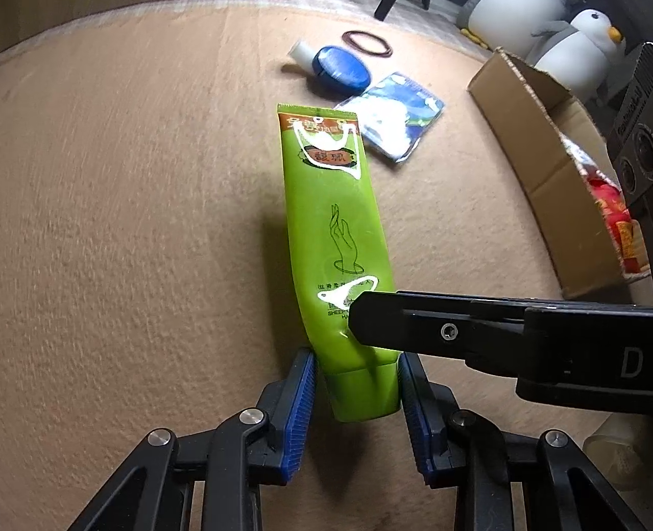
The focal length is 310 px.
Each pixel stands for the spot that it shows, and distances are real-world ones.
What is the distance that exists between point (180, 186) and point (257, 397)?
0.115 metres

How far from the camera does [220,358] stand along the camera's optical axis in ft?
0.426

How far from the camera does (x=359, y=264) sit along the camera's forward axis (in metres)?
0.126

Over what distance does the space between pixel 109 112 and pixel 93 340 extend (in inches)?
5.94

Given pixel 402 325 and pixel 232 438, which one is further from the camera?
pixel 402 325

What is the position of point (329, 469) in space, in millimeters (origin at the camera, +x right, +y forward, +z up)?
(-1, 122, -93)

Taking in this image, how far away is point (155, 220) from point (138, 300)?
0.139ft

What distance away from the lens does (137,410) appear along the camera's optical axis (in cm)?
11.0

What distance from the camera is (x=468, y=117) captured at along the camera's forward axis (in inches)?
10.14

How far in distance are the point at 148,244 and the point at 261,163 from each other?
7.8cm

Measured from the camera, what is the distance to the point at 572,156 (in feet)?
0.586

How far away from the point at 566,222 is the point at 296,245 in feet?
0.705

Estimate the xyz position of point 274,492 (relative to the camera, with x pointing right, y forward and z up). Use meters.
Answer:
(-0.026, 0.112, -0.100)

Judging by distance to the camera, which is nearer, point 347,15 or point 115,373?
point 115,373

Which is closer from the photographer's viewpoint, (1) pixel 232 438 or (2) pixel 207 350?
(1) pixel 232 438

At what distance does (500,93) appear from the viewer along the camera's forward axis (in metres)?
0.239

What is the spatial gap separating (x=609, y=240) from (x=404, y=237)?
158 mm

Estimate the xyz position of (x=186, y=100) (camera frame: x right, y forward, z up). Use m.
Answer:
(-0.097, 0.178, 0.111)

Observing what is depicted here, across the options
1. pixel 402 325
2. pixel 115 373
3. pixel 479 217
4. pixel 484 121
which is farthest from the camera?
pixel 484 121

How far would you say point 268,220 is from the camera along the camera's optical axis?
0.161 meters

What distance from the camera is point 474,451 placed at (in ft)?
0.198

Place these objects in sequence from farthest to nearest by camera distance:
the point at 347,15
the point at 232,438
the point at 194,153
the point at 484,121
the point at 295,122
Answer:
1. the point at 347,15
2. the point at 484,121
3. the point at 194,153
4. the point at 295,122
5. the point at 232,438

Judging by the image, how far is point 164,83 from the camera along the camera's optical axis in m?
0.179
